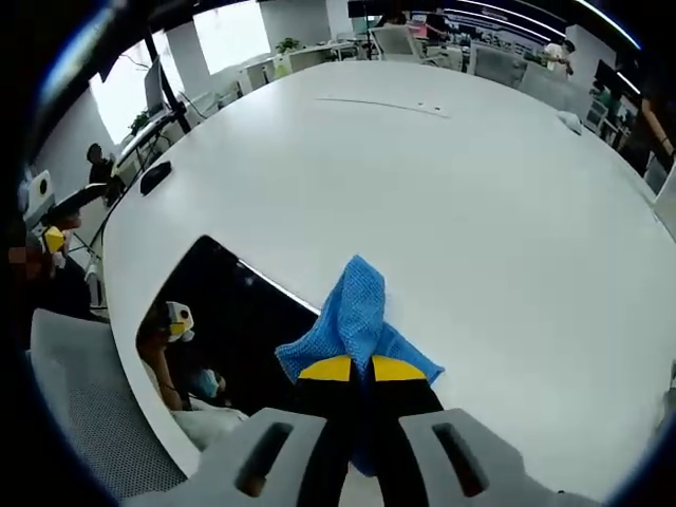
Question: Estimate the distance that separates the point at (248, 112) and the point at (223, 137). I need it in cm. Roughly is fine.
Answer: 14

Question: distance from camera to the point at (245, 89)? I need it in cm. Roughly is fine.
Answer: 318

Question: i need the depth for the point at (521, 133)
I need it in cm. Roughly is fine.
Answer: 27

